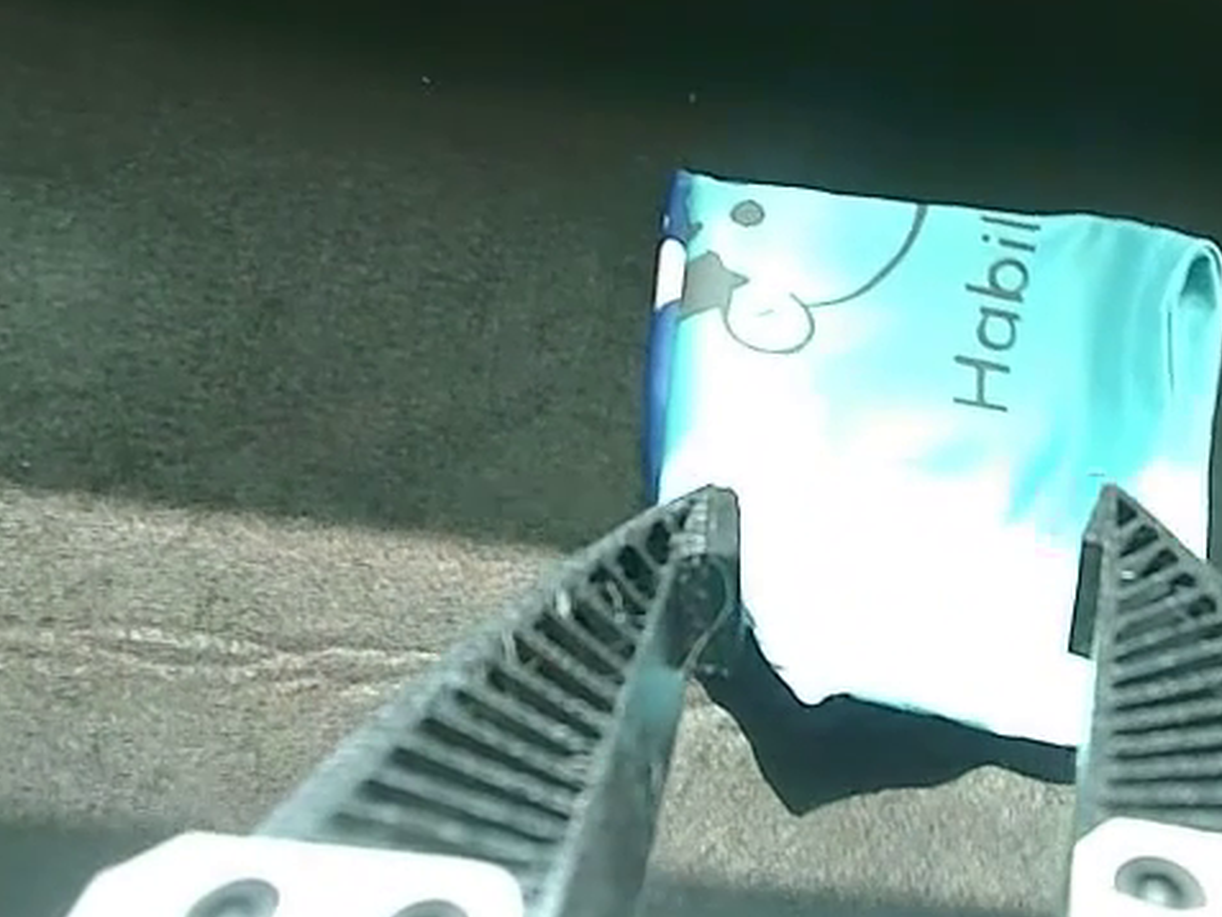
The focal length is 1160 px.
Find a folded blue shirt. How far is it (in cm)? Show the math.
Pixel: (959, 416)
Edge pixels: (900, 788), (948, 206)
Size in the image = √((948 − 900)² + (788 − 206)²) = 584 px
True size ≈ 18.0 cm
Distance from the camera = focal length × true size / size in the image = 1160 × 18.0 / 584 = 35.8 cm
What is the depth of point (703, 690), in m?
0.346
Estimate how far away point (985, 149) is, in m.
0.434
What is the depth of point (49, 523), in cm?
32.3
